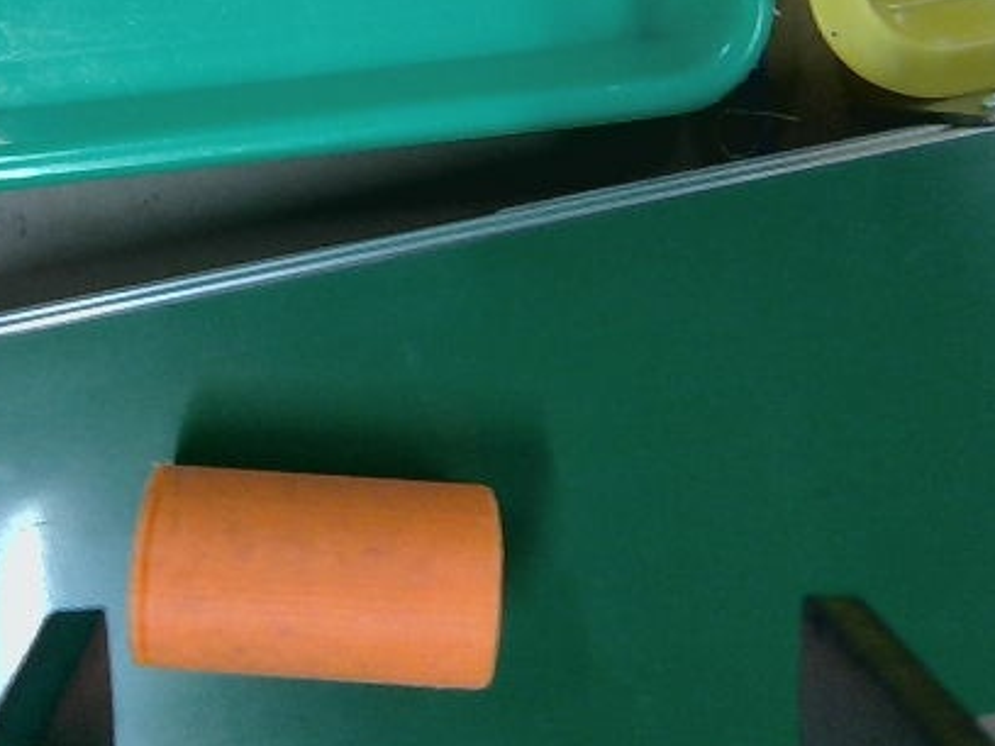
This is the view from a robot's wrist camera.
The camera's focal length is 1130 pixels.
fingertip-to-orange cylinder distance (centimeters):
10
